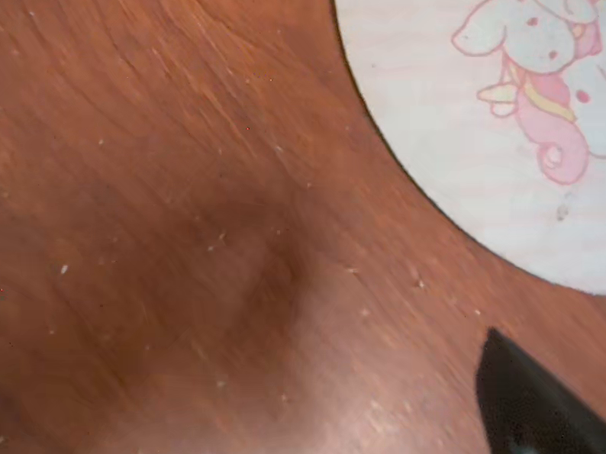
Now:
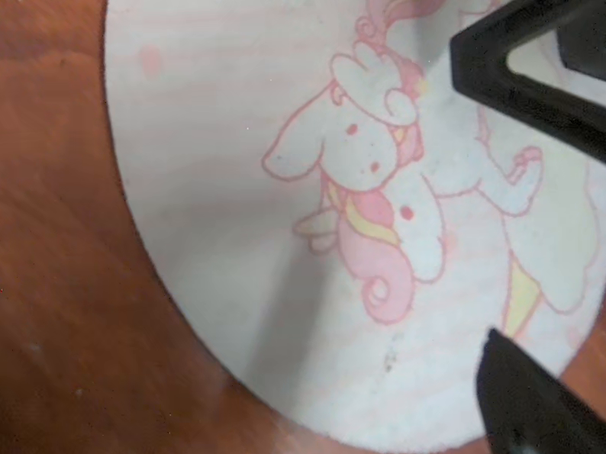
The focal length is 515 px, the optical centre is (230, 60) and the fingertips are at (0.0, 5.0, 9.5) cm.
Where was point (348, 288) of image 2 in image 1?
[524, 148]
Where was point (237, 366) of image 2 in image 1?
[430, 191]
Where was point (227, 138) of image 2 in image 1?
[423, 17]
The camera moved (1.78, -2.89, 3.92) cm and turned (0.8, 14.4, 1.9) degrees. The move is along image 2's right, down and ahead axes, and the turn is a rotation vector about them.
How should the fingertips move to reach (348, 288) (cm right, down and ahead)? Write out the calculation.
Same point in image 1: (524, 148)
Lens distortion: small
Corrected for the turn = (524, 148) rotated by (-0.8, -14.4, -1.9) degrees = (374, 139)
Disparity in y = 139 - 288 = -149 px
Pixels from centre = 139 - 60 = 79 px
Depth = (focal length * move down - pixels from centre * move ahead) / disparity = (515 * (-2.89) - 79 * 3.92) / (-149) = (-1488.35 - 309.68) / (-149) = -1798.03 / (-149) = 12.1 cm
Right of the camera ~ 2.8 cm
Down from the camera ~ 5.0 cm
From the fingertips = (right, down, depth) - fingertips = (2.8, 5.0, 12.1) - (0.0, 5.0, 9.5) = (2.8, 0.0, 2.6) cm
If I closed now, would that point be between the fingertips? no
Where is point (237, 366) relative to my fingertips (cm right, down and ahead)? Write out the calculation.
Same point in image 1: (430, 191)
Lens distortion: small
Corrected for the turn = (430, 191) rotated by (-0.8, -14.4, -1.9) degrees = (296, 186)
Disparity in y = 186 - 366 = -180 px
Pixels from centre = 186 - 60 = 126 px
Depth = (focal length * move down - pixels from centre * move ahead) / disparity = (515 * (-2.89) - 126 * 3.92) / (-180) = (-1488.35 - 493.92) / (-180) = -1982.27 / (-180) = 11.0 cm
Right of the camera ~ 0.2 cm
Down from the camera ~ 6.1 cm
From the fingertips = (right, down, depth) - fingertips = (0.2, 6.1, 11.0) - (0.0, 5.0, 9.5) = (0.2, 1.1, 1.5) cm
If I closed now, would that point be between the fingertips? maybe
